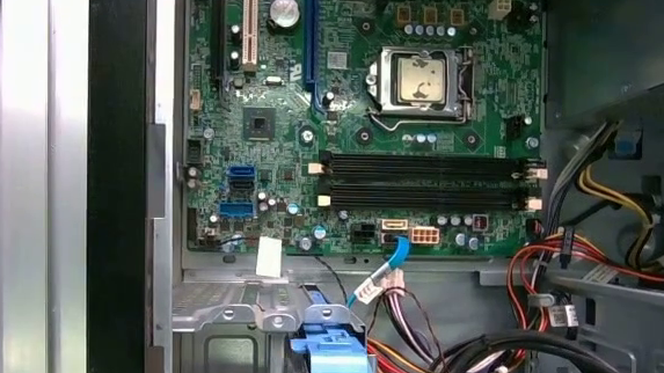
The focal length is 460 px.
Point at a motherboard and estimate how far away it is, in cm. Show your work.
Pixel: (366, 92)
Opposite edges: (188, 103), (541, 103)
Span in the image = 541 - 188 = 353 px
True span ~ 24.6 cm
Distance from the camera = focal length * true span / span in the image = 460 * 24.6 / 353 = 32.1 cm
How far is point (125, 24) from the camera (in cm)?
15.1
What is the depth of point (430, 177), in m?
0.314
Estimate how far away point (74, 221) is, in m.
0.322
